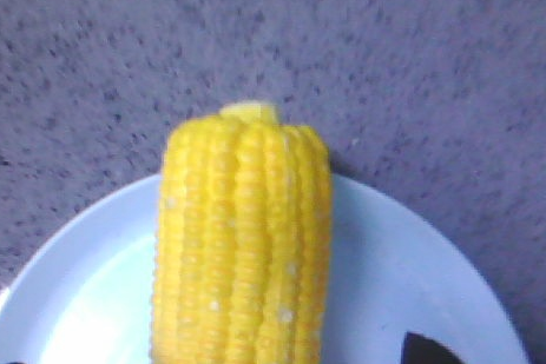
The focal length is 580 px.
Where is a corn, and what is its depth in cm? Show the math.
Pixel: (245, 184)
Opposite edges: (152, 317), (320, 327)
Span in the image = √((320 - 152)² + (327 - 317)²) = 168 px
Actual span ≈ 4.9 cm
Depth = focal length · actual span / span in the image = 580 · 4.9 / 168 = 16.9 cm
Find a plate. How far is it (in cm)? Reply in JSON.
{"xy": [72, 319], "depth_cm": 21.2}
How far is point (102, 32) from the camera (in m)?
0.236
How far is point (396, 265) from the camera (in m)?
0.200
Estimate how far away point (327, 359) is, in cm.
20.5
